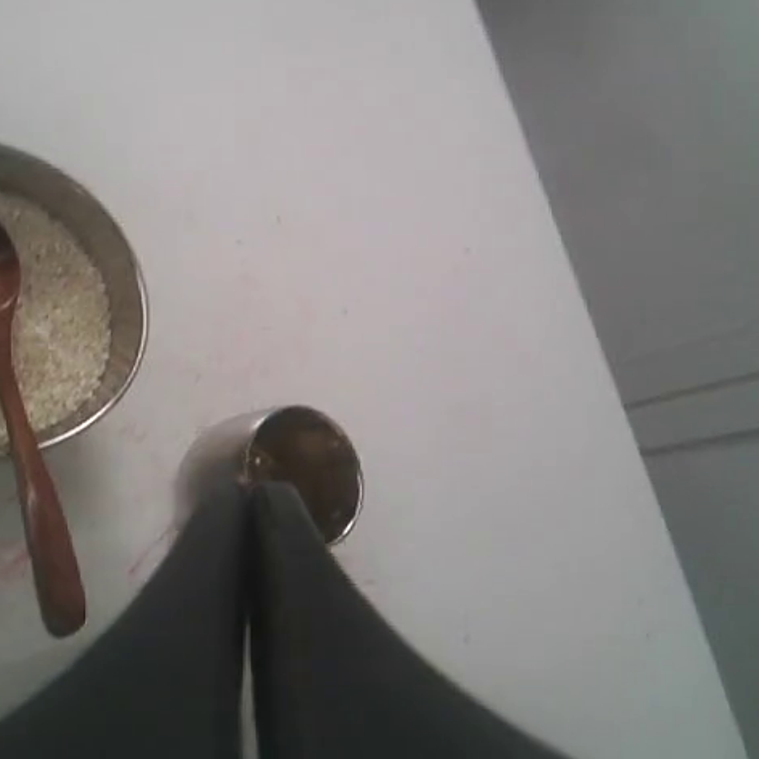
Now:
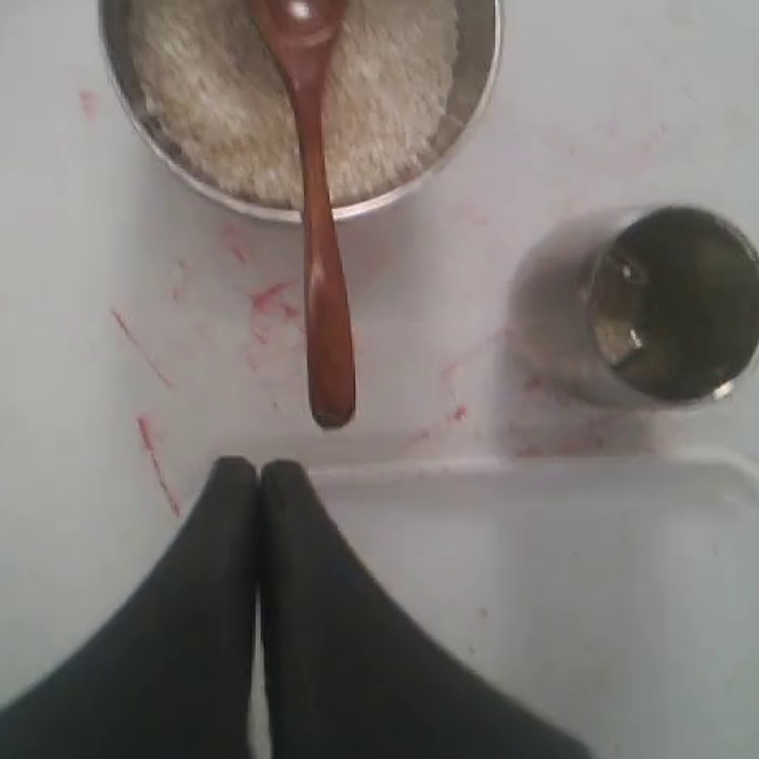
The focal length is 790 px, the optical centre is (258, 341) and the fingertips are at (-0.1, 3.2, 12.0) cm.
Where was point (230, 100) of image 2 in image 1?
out of view
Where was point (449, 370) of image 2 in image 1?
[135, 567]
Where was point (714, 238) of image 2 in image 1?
[314, 425]
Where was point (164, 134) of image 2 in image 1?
out of view
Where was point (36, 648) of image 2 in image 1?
out of view
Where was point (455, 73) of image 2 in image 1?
[110, 327]
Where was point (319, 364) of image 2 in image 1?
[48, 579]
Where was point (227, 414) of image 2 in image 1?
out of view
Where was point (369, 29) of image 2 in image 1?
[35, 299]
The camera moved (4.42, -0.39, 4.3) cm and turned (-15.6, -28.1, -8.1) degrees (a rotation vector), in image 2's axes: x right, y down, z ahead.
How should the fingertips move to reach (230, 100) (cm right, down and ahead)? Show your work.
Match in image 1: out of view, so can't triangulate
Depth ≈ 29.4 cm
Right of the camera = (x - centre x) · depth / focal length = (230 - 258) · 29.4 / 790 = -1.0 cm
Down from the camera = (y - centre y) · depth / focal length = (100 - 341) · 29.4 / 790 = -9.0 cm
Offset = (right, down, depth) - fingertips = (-1.0, -9.0, 29.4) - (-0.1, 3.2, 12.0) = (-0.9, -12.2, 17.4) cm
Would closing now pinch that exact spot? no
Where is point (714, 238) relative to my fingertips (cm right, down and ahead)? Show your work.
Match in image 1: (314, 425)
Lens distortion: too large to triangulate
Depth ≈ 28.1 cm
Right of the camera ≈ 16.0 cm
Down from the camera ≈ -3.6 cm
Offset = (right, down, depth) - fingertips = (16.0, -3.6, 28.1) - (-0.1, 3.2, 12.0) = (16.1, -6.8, 16.1) cm
Would closing now pinch that exact spot? no
